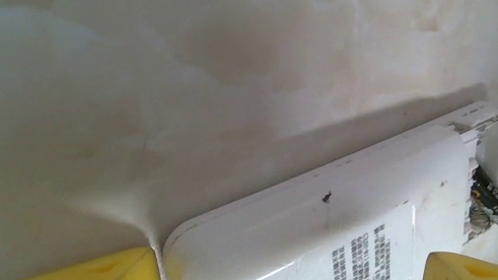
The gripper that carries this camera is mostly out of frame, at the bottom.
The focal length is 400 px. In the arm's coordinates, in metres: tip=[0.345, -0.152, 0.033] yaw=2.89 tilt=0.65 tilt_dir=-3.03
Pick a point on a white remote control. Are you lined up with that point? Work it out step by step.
White remote control: pixel (306, 232)
Where the gripper would land if lowered straight down: (290, 269)
Gap right in the image ≈ 0.006 m
Gap up in the image ≈ 0.007 m
Image right, in the arm's axes = (cos(yaw), sin(yaw)) = (cos(2.89), sin(2.89)) = (-0.969, 0.249)
Image up, in the arm's axes = (-sin(yaw), cos(yaw)) = (-0.249, -0.969)
Move = gap right * image right + gap up * image up = 0.006 * (-0.969, 0.249) + 0.007 * (-0.249, -0.969) = (-0.008, -0.005) m
Goal = tip + move = (0.345, -0.152) + (-0.008, -0.005) = (0.337, -0.157) m
Distance to move = sqrt((-0.008)^2 + (-0.005)^2) = 0.009 m
Lined up (within 0.02 m)? 0.009 < 0.02, so yes
